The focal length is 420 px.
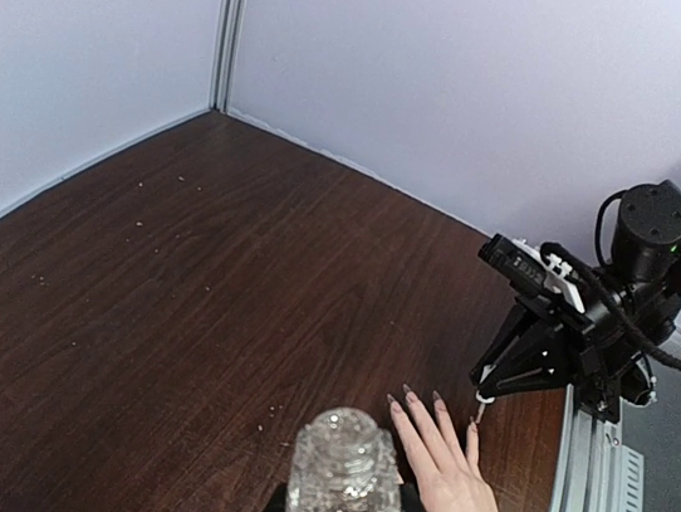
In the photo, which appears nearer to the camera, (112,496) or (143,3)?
(112,496)

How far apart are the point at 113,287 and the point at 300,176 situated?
0.33 m

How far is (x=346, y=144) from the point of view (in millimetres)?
730

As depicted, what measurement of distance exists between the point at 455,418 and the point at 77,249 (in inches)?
17.50

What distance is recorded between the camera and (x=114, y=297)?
384 millimetres

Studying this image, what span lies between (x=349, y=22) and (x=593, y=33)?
0.37m

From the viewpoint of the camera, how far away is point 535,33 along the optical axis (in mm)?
504

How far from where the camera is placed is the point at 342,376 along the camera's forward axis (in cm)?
38.4

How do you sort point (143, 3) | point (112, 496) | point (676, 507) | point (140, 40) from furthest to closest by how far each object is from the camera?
point (140, 40) > point (143, 3) > point (676, 507) > point (112, 496)

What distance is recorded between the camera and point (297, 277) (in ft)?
1.54

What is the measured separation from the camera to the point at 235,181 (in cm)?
58.5

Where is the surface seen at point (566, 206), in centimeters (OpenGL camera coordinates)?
(35.9, 8.2, -60.8)

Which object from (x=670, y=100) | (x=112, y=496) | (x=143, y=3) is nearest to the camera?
(x=112, y=496)

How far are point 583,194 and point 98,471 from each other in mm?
704

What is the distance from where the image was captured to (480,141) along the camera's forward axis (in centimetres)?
62.4

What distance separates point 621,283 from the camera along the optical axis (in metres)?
0.30

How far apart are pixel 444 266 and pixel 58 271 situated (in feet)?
1.55

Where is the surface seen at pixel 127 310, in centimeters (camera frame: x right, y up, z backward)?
(-21.0, -5.1, -37.8)

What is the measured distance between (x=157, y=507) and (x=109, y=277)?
0.25 m

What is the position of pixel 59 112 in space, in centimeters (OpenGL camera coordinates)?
(-38.2, 20.2, -47.1)

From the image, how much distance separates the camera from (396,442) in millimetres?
343

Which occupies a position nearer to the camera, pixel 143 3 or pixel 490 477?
pixel 490 477

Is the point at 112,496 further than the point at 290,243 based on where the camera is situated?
No
